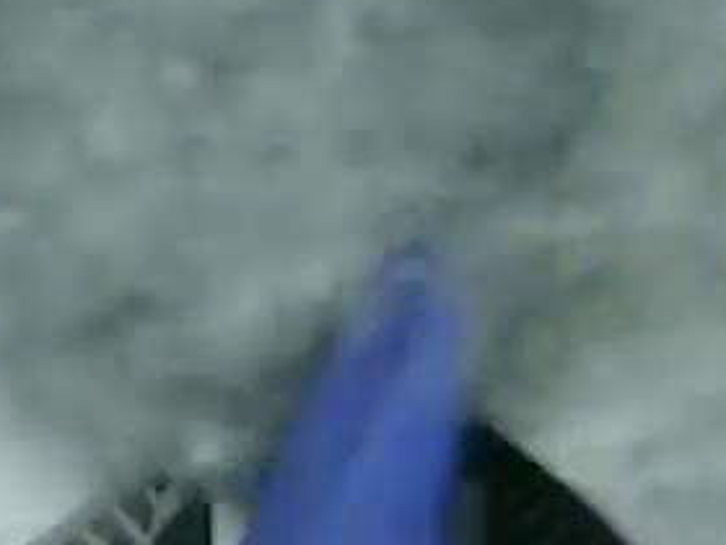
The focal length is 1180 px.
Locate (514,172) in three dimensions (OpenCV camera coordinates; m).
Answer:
(0.012, -0.008, 0.096)

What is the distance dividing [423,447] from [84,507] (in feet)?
0.107

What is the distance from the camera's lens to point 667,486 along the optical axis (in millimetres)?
128

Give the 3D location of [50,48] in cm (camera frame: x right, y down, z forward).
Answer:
(-2.1, -1.5, 8.1)

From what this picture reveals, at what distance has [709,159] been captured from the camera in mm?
98

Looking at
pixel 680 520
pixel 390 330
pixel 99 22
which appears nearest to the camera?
pixel 99 22

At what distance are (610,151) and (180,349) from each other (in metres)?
0.040

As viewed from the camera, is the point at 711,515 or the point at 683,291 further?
the point at 711,515

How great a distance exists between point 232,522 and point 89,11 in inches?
2.38

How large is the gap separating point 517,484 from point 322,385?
0.022m

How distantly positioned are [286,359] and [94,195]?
0.025m

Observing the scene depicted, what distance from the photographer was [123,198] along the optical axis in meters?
0.091

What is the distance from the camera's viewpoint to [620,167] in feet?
0.318

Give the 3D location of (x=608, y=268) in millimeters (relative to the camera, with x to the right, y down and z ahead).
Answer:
(21, 0, 104)

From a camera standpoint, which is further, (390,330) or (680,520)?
(680,520)

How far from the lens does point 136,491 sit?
0.368 feet

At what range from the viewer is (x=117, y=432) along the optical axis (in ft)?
0.357

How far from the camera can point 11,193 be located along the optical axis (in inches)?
3.48

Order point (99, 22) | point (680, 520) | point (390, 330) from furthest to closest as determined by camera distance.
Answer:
point (680, 520), point (390, 330), point (99, 22)

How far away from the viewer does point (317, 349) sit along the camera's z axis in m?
0.106

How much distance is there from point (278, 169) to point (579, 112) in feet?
0.078

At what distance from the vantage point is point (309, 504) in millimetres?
106
